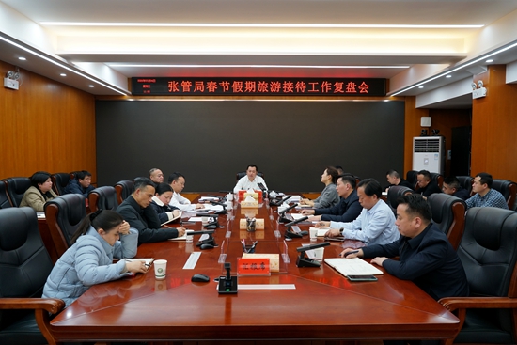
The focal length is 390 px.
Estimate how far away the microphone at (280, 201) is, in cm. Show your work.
Edge pixels: (269, 203), (292, 196)
Actual span across the view ≈ 31.0 cm
Apparent span = √((292 − 269)² + (203 − 196)²) = 24 px
Depth = focal length × actual span ÷ apparent span = 390 × 31.0 ÷ 24 = 503.8 cm
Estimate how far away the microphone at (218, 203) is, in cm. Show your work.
Edge pixels: (209, 201), (227, 204)
Actual span across the view ≈ 19.9 cm
Apparent span = √((227 − 209)² + (204 − 201)²) = 18 px
Depth = focal length × actual span ÷ apparent span = 390 × 19.9 ÷ 18 = 431.2 cm
